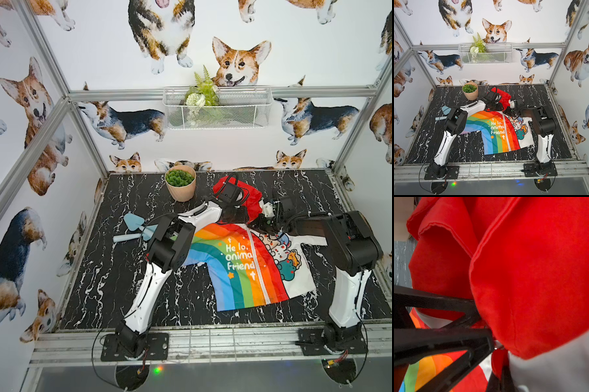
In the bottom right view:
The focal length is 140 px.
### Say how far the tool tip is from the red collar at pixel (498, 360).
approx 0.012 m

